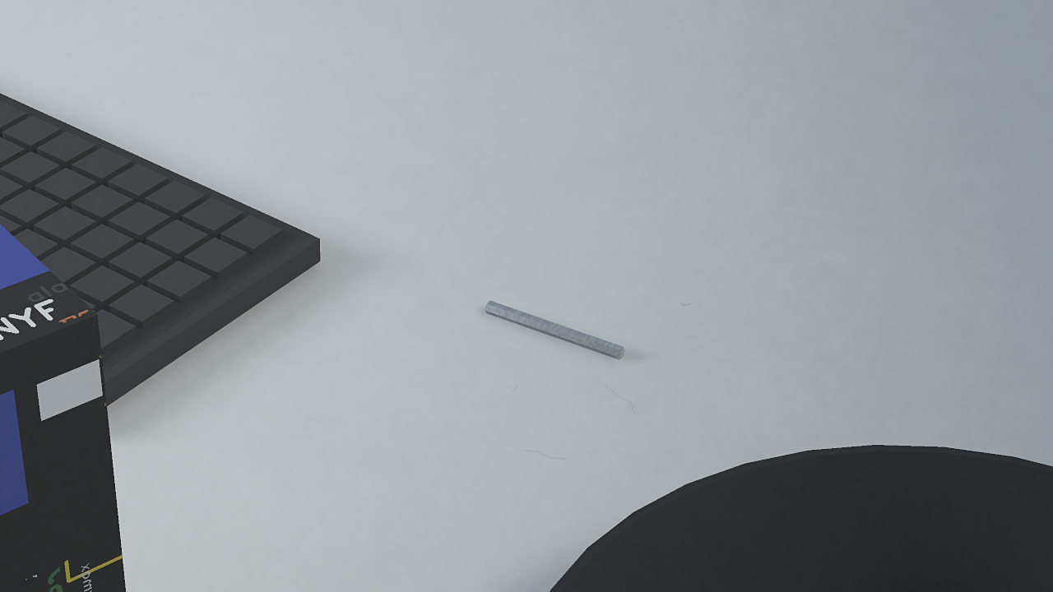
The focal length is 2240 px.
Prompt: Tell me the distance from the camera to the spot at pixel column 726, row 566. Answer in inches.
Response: 26.3 inches

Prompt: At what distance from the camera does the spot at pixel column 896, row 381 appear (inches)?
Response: 30.8 inches

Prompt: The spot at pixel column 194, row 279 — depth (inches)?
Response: 31.2 inches

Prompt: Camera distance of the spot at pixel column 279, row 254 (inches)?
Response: 32.0 inches

